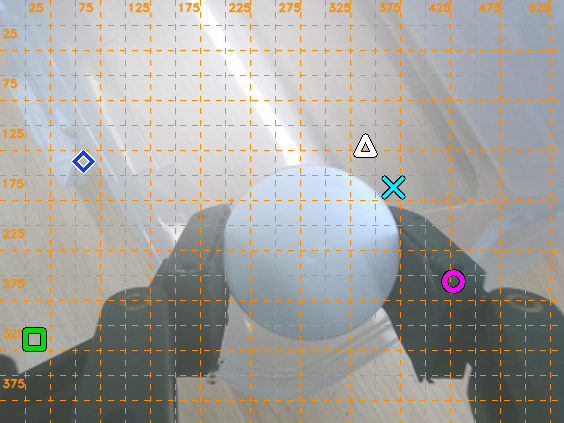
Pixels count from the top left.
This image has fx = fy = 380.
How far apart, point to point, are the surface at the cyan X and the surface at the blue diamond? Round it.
They're about 0.18 metres apart.
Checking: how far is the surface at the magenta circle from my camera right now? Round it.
Its depth is about 0.07 metres.
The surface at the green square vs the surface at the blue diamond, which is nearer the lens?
The closer one is the surface at the blue diamond.
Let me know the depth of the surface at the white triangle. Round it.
Around 0.25 metres.
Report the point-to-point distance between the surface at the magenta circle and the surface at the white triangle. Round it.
Estimated: 0.19 metres.
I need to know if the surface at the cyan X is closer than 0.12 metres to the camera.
no
